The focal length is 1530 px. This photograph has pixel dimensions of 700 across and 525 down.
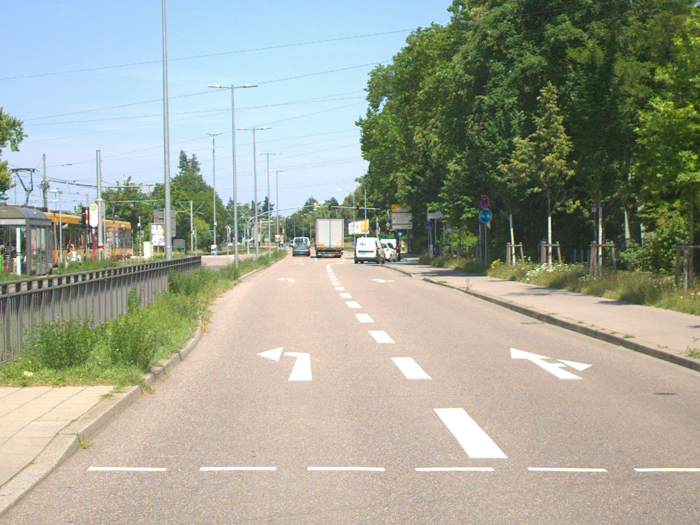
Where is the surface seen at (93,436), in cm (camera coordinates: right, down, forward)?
(-185, 125, 1105)

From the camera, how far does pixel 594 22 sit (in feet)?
199

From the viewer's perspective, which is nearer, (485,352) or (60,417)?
(60,417)

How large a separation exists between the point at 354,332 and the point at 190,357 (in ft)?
22.5

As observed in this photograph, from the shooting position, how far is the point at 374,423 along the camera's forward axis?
12.7m

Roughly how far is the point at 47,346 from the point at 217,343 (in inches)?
264

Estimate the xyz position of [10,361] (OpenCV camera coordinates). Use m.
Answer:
(-3.42, 0.99, 15.41)

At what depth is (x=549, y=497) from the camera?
357 inches

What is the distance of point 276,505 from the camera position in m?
8.67

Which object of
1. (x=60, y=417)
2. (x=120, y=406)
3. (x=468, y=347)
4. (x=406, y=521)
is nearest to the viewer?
(x=406, y=521)

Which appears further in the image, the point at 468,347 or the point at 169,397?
the point at 468,347

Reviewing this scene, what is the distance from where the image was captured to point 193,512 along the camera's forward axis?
8503 millimetres

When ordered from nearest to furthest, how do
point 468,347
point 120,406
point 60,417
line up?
1. point 60,417
2. point 120,406
3. point 468,347

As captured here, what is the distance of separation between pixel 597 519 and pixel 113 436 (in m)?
4.51

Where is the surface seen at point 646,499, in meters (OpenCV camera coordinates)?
(1.74, 1.38, 9.04)

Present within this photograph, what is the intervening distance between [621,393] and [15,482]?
7493mm

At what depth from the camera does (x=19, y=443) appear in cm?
1059

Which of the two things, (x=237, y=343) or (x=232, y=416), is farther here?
(x=237, y=343)

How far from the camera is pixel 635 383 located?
16311 millimetres

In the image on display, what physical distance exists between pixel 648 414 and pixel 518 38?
158ft

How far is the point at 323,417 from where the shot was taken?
12.8 metres

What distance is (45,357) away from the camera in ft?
54.8

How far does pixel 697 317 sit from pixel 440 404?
14.0 m
